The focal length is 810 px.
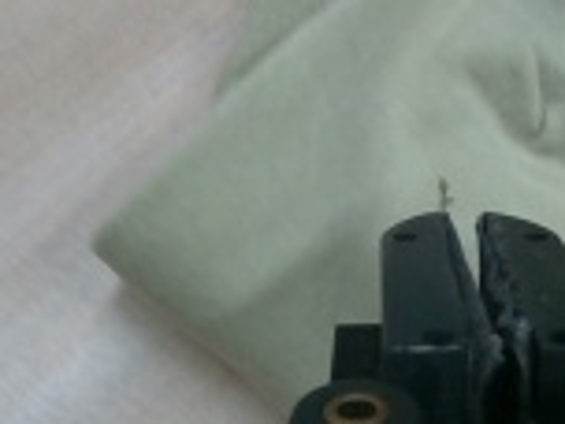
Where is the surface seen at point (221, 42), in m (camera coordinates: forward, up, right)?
(0.151, 0.031, -0.011)

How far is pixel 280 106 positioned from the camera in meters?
0.11

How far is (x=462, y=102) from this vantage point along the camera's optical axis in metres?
0.12

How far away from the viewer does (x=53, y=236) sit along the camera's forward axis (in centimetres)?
13.4

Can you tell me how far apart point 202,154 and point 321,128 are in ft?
0.05

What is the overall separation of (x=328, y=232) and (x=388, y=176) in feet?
0.04

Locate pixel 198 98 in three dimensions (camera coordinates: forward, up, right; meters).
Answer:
(0.146, 0.020, -0.014)

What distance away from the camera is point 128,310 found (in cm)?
13.0

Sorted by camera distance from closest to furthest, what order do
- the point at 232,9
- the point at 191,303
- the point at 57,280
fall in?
1. the point at 191,303
2. the point at 57,280
3. the point at 232,9

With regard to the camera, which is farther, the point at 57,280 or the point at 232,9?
the point at 232,9

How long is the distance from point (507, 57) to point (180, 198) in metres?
0.05

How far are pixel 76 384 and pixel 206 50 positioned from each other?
0.206 feet

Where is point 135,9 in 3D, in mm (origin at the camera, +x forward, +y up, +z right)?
(153, 37, -26)

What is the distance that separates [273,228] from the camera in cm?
10.6

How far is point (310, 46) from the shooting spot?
112mm

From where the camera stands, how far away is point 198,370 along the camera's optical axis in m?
0.13

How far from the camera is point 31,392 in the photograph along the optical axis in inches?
4.88

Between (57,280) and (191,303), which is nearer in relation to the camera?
(191,303)

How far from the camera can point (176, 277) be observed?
0.10 meters

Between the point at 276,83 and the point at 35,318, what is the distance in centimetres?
5.3

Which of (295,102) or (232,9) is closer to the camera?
(295,102)

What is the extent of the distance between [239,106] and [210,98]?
0.129 ft

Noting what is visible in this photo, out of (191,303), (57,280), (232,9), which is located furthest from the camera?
(232,9)
